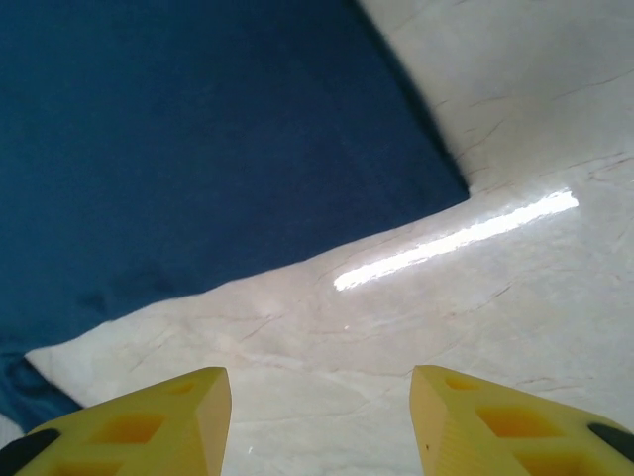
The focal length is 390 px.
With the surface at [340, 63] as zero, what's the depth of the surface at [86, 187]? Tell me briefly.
The gap is 7 centimeters.
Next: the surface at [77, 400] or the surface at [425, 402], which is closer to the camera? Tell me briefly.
The nearer one is the surface at [425, 402].
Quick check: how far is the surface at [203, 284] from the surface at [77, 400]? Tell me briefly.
It comes to 25 centimeters.
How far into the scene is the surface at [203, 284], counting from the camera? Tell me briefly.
Roughly 19 centimeters.
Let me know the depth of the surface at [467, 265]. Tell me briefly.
Around 14 centimeters.
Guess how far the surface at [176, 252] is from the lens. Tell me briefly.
Somewhere near 19 centimeters.
